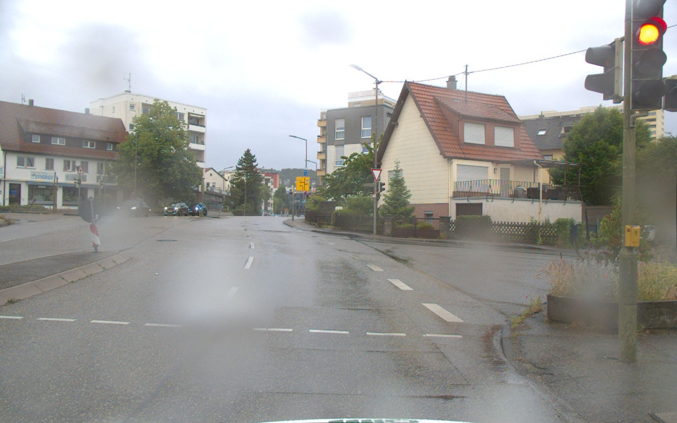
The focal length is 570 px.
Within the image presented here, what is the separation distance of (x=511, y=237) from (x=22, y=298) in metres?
23.0

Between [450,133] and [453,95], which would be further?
[453,95]

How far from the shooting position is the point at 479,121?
34.6 m

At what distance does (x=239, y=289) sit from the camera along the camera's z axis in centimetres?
1042

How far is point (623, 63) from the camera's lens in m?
5.71

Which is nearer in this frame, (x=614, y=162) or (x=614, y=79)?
(x=614, y=79)

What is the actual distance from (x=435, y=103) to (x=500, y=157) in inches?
200

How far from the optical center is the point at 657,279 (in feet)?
23.7

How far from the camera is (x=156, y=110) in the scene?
7412 centimetres

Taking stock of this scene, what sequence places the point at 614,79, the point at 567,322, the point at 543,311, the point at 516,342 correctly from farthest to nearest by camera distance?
the point at 543,311 > the point at 567,322 > the point at 516,342 > the point at 614,79

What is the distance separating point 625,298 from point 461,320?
2.19m

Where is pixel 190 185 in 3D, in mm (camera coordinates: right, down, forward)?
(-20536, -2880, 75925)

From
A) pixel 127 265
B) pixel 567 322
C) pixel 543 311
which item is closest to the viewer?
pixel 567 322

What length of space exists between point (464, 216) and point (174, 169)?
5073 cm

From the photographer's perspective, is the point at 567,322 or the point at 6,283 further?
the point at 6,283

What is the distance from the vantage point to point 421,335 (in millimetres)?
7093

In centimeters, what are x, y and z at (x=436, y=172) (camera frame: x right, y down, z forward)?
(550, -198, 3379)

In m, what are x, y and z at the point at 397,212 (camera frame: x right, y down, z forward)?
(3.03, 0.22, 32.06)

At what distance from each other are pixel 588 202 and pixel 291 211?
103 feet

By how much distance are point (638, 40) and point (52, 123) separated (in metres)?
80.7

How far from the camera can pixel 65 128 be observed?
2946 inches

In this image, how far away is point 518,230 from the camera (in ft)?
86.7

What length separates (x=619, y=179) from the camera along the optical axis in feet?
126
